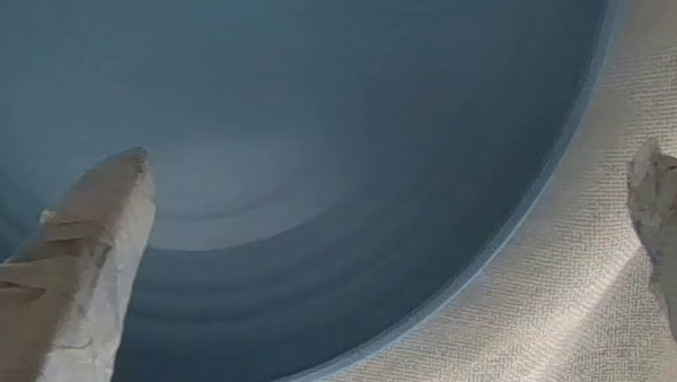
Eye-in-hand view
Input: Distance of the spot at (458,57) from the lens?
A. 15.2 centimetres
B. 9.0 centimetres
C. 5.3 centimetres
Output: A. 15.2 centimetres
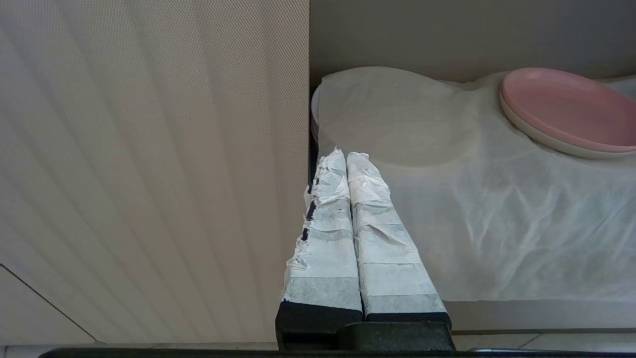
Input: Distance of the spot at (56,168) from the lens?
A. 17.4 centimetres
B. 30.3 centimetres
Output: B. 30.3 centimetres
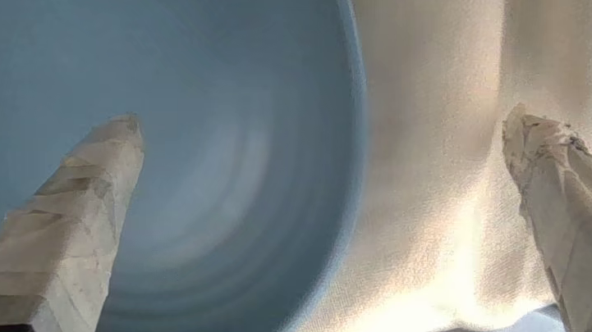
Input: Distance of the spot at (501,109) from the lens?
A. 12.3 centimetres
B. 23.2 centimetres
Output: A. 12.3 centimetres
